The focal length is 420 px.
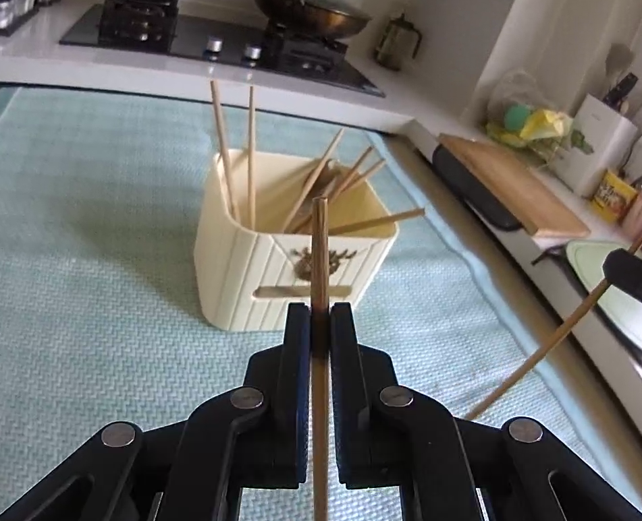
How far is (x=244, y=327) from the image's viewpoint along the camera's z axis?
38.8 cm

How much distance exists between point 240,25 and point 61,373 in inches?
44.09

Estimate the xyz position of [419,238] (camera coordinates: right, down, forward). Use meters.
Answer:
(0.152, -0.032, 0.633)

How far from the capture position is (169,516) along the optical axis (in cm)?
5.1

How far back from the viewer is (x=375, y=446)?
0.238 ft

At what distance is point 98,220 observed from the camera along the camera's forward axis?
428mm

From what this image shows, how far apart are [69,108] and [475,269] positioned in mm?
705

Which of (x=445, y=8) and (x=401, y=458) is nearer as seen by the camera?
(x=401, y=458)

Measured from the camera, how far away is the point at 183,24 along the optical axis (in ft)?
3.04

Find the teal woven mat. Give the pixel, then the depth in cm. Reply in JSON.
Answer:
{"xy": [49, 276], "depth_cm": 34.6}

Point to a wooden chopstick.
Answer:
[321, 444]

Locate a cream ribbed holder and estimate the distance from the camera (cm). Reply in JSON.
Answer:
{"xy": [282, 272], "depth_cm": 35.0}

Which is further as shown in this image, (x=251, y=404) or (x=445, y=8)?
(x=445, y=8)

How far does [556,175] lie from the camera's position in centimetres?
98.7

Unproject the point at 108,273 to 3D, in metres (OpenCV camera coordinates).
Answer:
(-0.213, 0.018, 0.381)

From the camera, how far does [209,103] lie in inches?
28.78

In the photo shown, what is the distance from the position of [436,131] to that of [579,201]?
42.7 cm

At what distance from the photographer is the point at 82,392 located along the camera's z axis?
0.29 metres

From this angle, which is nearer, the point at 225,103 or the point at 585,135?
the point at 225,103

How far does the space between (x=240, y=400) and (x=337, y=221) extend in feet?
1.15
